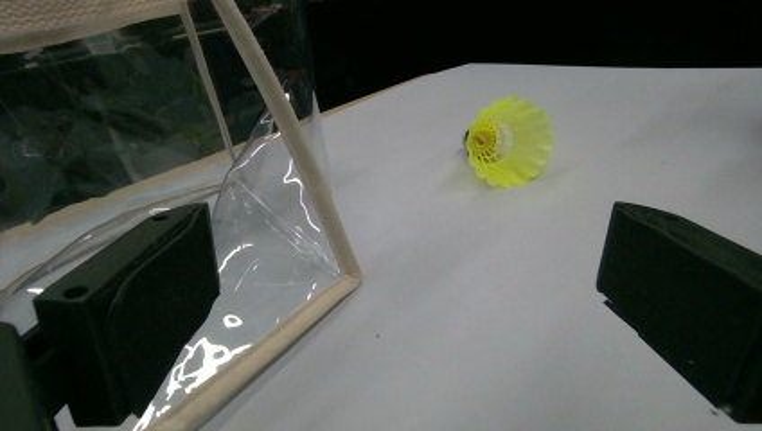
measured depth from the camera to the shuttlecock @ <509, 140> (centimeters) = 29.6
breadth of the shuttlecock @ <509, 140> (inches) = 2.5
